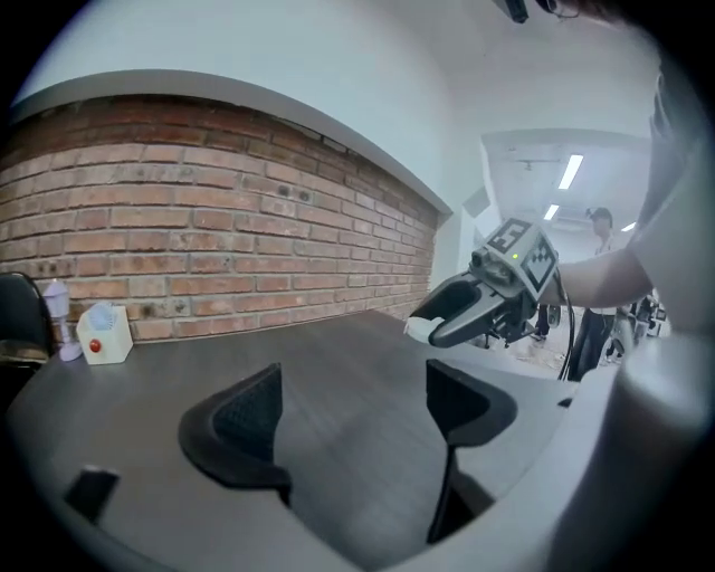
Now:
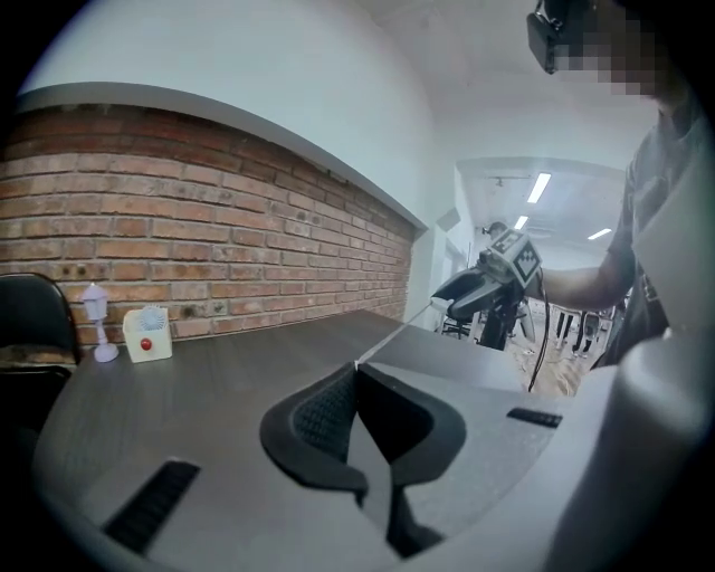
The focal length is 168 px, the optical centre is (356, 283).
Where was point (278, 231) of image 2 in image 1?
[252, 211]
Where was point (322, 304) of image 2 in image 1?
[316, 303]
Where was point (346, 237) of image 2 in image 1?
[348, 218]
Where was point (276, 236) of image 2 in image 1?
[249, 216]
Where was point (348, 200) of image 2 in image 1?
[349, 173]
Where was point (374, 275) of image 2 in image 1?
[387, 267]
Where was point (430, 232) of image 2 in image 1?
[456, 218]
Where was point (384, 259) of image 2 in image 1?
[400, 248]
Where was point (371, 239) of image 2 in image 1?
[382, 223]
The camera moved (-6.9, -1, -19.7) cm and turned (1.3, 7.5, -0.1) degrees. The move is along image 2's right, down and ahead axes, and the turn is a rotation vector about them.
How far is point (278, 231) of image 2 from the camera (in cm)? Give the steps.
Match in image 1: (252, 211)
Lens distortion: too large to triangulate
Estimated depth ≈ 58.7 cm
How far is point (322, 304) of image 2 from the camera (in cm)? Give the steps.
Match in image 1: (316, 303)
Lens distortion: small
With the camera's turn undone = (316, 303) rotated by (-1.3, -7.5, 0.1) degrees = (292, 308)
Shift in x = 292 - 322 = -30 px
Pixels from centre = 292 - 356 = -64 px
Depth = (focal length * move right - pixels from centre * move ahead) / shift = (168 * (-6.9) - (-64) * (-19.7)) / (-30) = (-1159.2 - 1260.8) / (-30) = -2420 / (-30) = 80.7 cm
